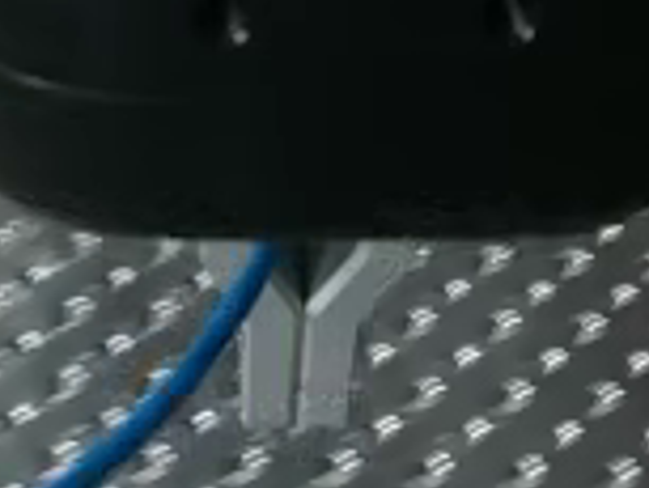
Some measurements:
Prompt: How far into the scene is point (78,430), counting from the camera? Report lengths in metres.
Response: About 0.272 metres.

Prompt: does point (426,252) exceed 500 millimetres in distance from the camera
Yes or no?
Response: No.

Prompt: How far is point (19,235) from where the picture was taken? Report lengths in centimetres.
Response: About 30.7 centimetres.

